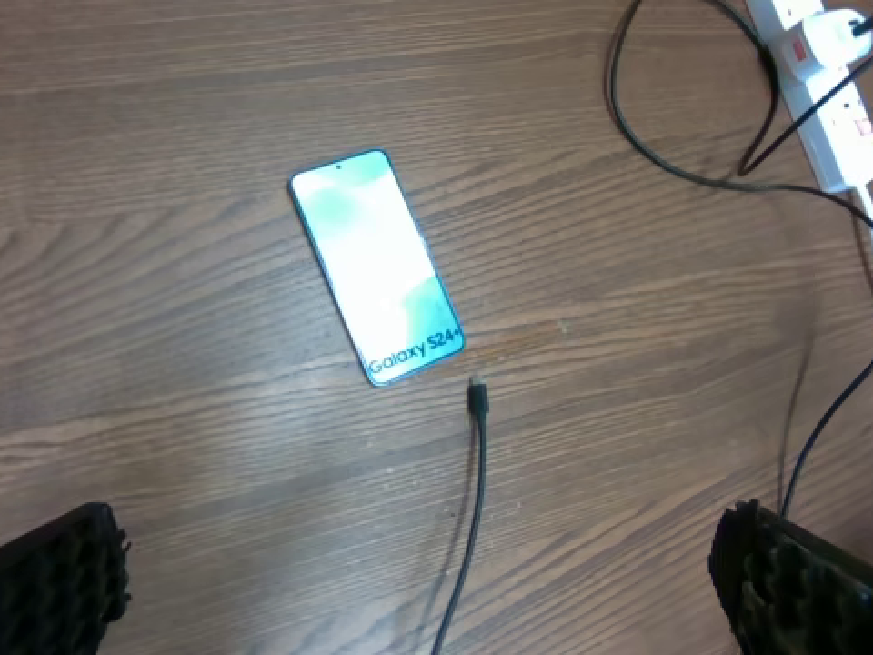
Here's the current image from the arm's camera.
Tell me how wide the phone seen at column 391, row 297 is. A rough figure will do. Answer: ~7 cm
